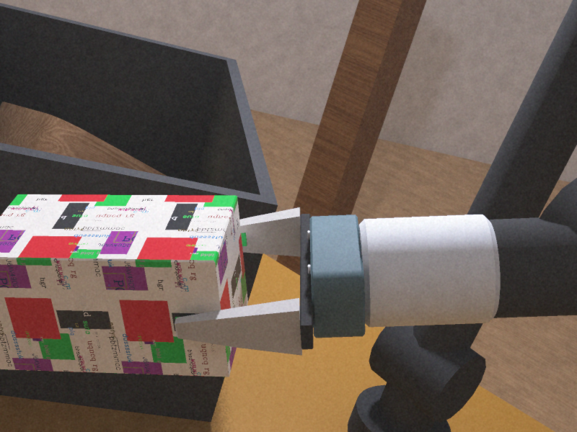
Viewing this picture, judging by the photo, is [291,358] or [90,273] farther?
[291,358]

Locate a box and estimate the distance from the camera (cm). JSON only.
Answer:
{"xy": [117, 281], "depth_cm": 41.3}

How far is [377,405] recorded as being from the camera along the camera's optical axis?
75.8 cm

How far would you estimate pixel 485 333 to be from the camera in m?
2.660

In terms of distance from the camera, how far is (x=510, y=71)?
13.651 ft

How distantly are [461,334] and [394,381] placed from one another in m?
0.075

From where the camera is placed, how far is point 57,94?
967mm

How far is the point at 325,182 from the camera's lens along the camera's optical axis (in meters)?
2.460

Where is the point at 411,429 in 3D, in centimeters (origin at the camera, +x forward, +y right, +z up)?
(73.3, 11.0, -19.1)

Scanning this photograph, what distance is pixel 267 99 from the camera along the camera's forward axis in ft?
13.296

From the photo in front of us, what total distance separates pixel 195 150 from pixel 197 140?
0.54 inches

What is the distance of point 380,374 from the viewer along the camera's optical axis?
74.0 cm

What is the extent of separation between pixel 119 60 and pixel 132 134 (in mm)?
93

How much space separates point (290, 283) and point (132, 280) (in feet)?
1.938

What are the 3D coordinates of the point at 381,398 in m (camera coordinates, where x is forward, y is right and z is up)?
(0.753, 0.085, -0.168)

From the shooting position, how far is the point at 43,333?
1.430ft

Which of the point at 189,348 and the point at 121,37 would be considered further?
the point at 121,37

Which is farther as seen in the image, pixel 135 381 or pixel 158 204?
pixel 135 381
